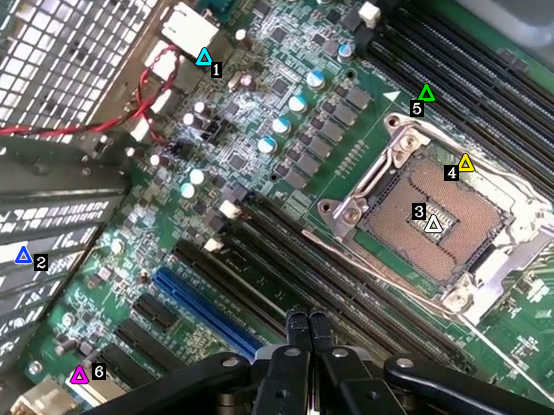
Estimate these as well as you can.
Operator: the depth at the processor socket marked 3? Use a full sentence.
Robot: The processor socket marked 3 sits 0.193 meters from the camera.
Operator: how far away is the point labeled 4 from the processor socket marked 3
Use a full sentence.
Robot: The point labeled 4 lies at a distance from the processor socket marked 3 of about 0.035 meters.
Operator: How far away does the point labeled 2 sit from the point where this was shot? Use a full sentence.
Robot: The photo places the point labeled 2 at a depth of 0.173 meters.
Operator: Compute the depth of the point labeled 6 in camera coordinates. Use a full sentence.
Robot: By my estimate, the point labeled 6 is 0.216 meters from the camera.
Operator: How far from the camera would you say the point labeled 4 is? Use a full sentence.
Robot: The camera is separated from the point labeled 4 by 0.190 meters.
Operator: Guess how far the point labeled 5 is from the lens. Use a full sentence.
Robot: Seen from the camera, the point labeled 5 lies at a depth of 0.187 meters.
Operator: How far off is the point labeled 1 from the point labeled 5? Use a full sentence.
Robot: Taking depth into account, the point labeled 5 and the point labeled 1 are 0.110 meters apart.
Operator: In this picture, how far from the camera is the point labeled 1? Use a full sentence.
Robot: The point labeled 1 lies at roughly 0.182 meters from the camera.
